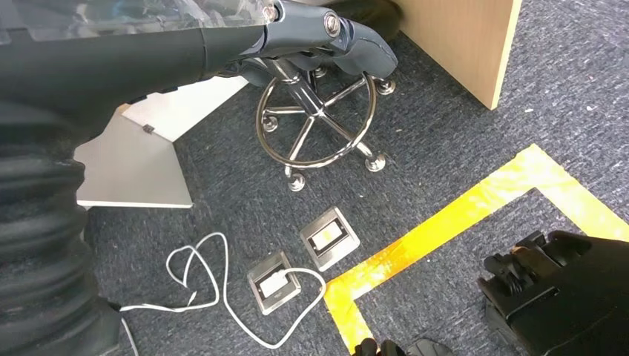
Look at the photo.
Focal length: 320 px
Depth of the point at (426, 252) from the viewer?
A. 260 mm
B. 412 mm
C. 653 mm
C. 653 mm
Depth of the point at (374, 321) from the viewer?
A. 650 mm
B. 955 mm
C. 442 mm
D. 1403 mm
A. 650 mm
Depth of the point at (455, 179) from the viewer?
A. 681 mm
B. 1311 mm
A. 681 mm
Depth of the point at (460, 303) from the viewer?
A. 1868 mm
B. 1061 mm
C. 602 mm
C. 602 mm
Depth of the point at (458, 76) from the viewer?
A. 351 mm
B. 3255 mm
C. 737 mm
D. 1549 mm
C. 737 mm
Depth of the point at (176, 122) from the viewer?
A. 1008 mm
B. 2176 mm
A. 1008 mm
